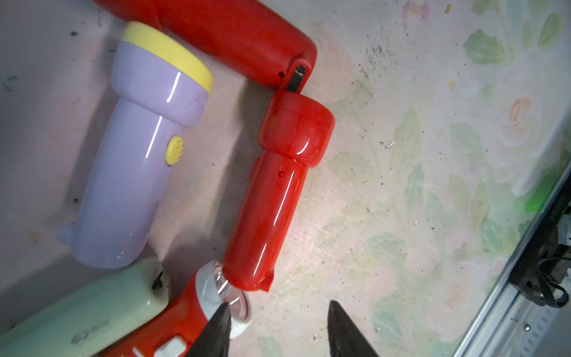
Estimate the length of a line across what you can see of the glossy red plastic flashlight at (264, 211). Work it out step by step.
Physical span: about 11.8 cm
Endpoints: (236, 287), (308, 98)
Apparent span = sqrt((308 - 236)^2 + (287 - 98)^2) = 202 px
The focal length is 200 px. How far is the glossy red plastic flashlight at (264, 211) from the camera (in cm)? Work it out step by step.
Depth = focal length * physical span / apparent span = 200 * 11.8 / 202 = 11.7 cm
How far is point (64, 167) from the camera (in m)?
0.125
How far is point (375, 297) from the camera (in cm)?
19.9
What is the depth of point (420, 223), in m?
0.199
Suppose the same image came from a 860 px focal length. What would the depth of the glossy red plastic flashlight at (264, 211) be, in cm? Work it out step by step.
Depth = focal length * physical span / apparent span = 860 * 11.8 / 202 = 50.2 cm
